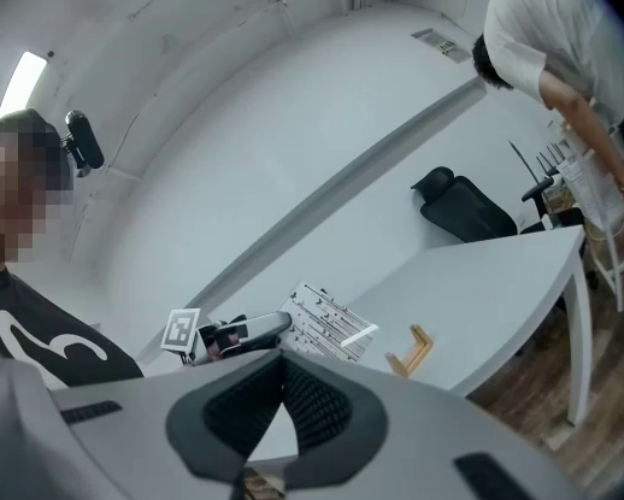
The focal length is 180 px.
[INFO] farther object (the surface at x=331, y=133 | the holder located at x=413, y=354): The surface at x=331, y=133
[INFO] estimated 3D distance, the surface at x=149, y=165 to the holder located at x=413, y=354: 2.43 m
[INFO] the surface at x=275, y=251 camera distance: 1.28 m
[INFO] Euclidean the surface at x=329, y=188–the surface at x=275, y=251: 0.57 m
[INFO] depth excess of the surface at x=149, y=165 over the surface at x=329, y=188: 0.18 m
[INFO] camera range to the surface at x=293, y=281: 1.25 m
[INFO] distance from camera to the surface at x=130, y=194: 1.44 m
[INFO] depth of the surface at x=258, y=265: 1.29 m
